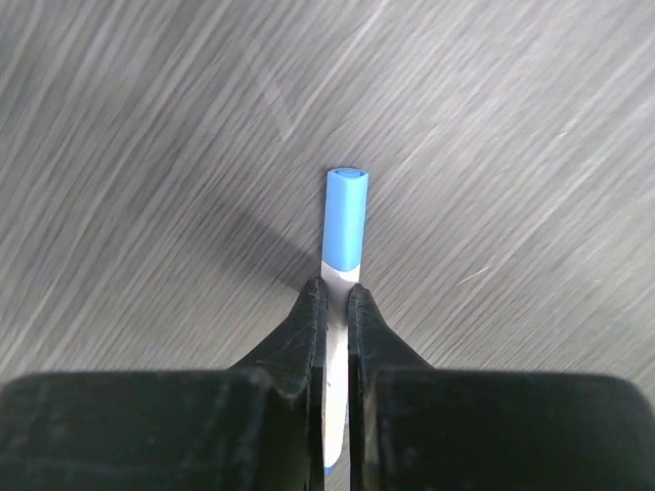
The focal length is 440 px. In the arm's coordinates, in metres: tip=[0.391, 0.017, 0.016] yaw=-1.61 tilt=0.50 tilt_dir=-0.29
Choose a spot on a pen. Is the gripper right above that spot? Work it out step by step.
Pen: at (345, 220)
Going straight down, the gripper lands at: (337, 288)
Error right in the picture ≈ 0.002 m
Error up in the picture ≈ 0.027 m
Picture right, in the arm's axes = (cos(yaw), sin(yaw)) = (cos(-1.61), sin(-1.61)) = (-0.039, -0.999)
Picture up, in the arm's axes = (-sin(yaw), cos(yaw)) = (0.999, -0.039)
Move = error right * picture right + error up * picture up = 0.002 * (-0.039, -0.999) + 0.027 * (0.999, -0.039) = (0.027, -0.003) m
Goal = tip + move = (0.391, 0.017) + (0.027, -0.003) = (0.418, 0.014) m
Distance to move = sqrt(0.027^2 + (-0.003)^2) = 0.027 m
Lined up (within 0.02 m)? 0.027 >= 0.02, so no
